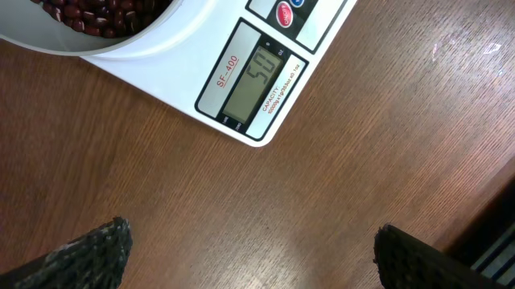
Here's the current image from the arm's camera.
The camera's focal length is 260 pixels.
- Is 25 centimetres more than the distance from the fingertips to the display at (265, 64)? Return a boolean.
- True
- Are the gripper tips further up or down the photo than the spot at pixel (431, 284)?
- Up
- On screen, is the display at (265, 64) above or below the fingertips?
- Above
